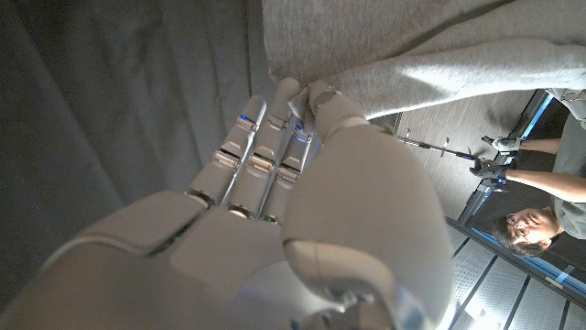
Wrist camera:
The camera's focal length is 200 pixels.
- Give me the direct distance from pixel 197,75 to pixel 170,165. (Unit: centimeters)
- 23.4 cm
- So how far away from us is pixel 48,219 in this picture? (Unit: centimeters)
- 47.2 cm
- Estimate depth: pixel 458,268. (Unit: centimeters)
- 160.2 cm
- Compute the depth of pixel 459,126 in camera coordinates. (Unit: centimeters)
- 160.9 cm
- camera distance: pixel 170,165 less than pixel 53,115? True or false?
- false
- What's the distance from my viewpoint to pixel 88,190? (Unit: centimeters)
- 48.8 cm
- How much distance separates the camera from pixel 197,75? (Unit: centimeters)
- 50.4 cm
